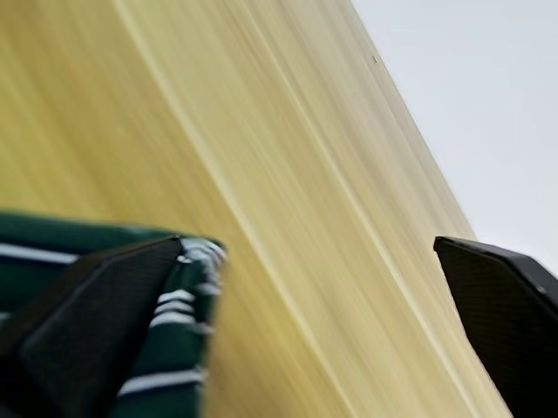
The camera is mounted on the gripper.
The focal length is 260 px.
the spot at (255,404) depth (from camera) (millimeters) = 109
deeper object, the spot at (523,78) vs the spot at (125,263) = spot at (523,78)
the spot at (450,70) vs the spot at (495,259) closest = spot at (495,259)
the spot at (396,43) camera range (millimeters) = 479
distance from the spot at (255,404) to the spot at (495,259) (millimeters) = 101
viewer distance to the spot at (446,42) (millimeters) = 442
